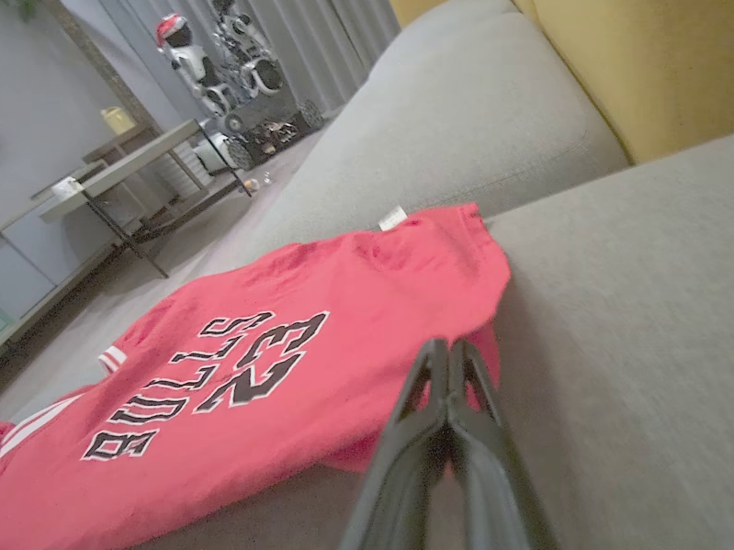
**Depth reading at the point at (112, 315)? A rough figure will do. Reply in plain English.**
It's 210 centimetres away.

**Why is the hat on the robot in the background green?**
The hat on that robot is actually red and white, not green.

**Work out how far the point at (100, 335) is from the camera's viewpoint. A rough figure will do. Reply in plain English.**
Maybe 198 centimetres.

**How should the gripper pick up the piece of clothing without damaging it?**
Pinch a fold gently and lift slowly.

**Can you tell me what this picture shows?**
A gripper reaches toward a red Bulls jersey lying on a grey sofa, with a table and some robots in the background.

**Which one is more in the foreground, the point at (245, 287) or the red garment near (240, 407)? Reply in plain English.**
The red garment near (240, 407) is closest.

**From the camera's point of view, which is nearer: the point at (242, 388) or the point at (21, 237)? Reply in plain English.**
The point at (242, 388) is in front.

